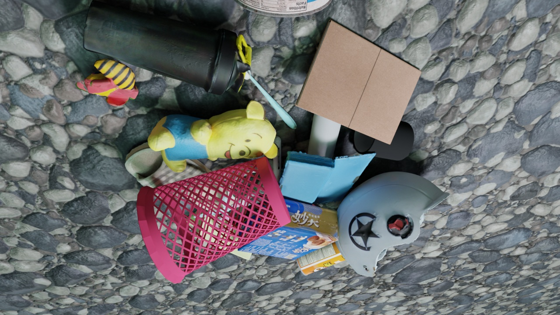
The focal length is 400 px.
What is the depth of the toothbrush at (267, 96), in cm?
71.1
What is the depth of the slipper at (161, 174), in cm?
82.4
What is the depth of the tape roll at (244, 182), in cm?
84.8
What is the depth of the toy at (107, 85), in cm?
60.3
